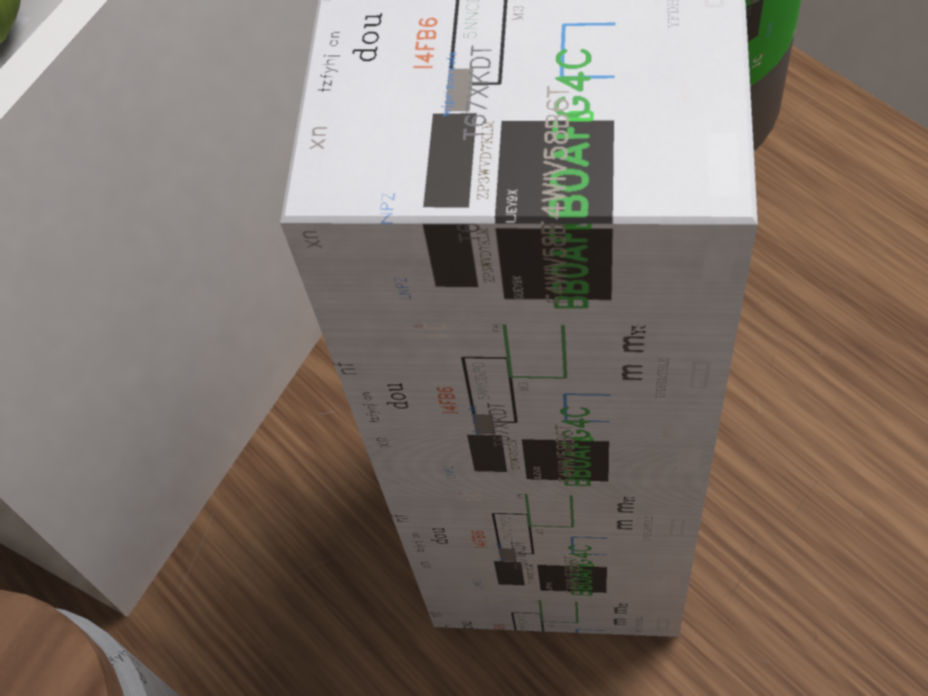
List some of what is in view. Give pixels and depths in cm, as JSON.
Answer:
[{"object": "box", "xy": [531, 286], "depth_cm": 19.6}]

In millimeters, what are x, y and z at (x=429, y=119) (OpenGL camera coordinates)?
(-5, 35, -191)

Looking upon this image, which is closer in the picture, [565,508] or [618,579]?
[565,508]

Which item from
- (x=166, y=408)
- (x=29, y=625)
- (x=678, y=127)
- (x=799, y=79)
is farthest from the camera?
(x=799, y=79)

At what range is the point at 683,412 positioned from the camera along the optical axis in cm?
23.0

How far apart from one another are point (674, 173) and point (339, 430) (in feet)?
0.750

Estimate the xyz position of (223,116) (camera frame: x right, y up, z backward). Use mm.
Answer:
(-60, 58, -310)

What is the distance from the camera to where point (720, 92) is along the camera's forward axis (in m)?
0.188

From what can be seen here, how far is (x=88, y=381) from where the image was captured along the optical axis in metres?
0.304

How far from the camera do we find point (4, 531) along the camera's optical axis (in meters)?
0.349

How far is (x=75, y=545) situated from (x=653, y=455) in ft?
0.540

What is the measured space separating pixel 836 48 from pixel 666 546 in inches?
25.19

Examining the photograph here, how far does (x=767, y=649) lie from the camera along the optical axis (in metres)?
0.347

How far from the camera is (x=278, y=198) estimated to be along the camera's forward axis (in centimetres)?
35.1

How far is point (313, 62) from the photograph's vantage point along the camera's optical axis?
0.654 feet

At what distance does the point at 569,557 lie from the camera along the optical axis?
0.987 ft

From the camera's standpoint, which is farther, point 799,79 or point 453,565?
point 799,79

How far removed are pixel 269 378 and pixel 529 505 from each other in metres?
0.141
